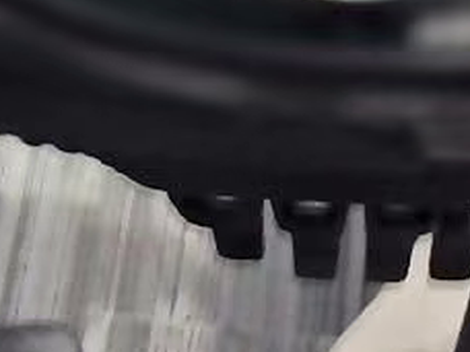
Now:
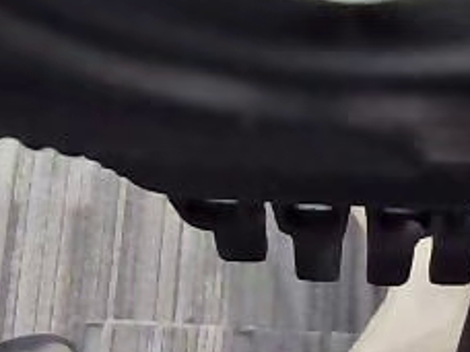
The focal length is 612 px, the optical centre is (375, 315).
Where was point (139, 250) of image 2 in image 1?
[142, 248]
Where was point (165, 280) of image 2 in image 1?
[165, 279]
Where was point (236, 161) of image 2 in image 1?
on the gripper
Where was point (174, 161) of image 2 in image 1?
on the gripper
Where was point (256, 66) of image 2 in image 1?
on the gripper
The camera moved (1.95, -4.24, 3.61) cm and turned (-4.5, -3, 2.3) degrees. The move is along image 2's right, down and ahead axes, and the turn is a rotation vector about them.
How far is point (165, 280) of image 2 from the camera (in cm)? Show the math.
Same point in image 1: (165, 279)
Lens distortion: small
Corrected for the turn = (165, 279) rotated by (4.5, 3, -2.3) degrees = (197, 239)
Shift in y = 239 − 280 = -41 px
Pixels from centre = 239 − 315 = -76 px
Depth = (focal length × move down − pixels from centre × move ahead) / shift = (612 × (-4.24) − (-76) × 3.61) / (-41) = (-2594.88 − (-274.36)) / (-41) = -2320.52 / (-41) = 56.6 cm
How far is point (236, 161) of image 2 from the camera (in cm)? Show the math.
Same point in image 1: it moves with the camera, so can't triangulate
Depth ≈ 6.5 cm
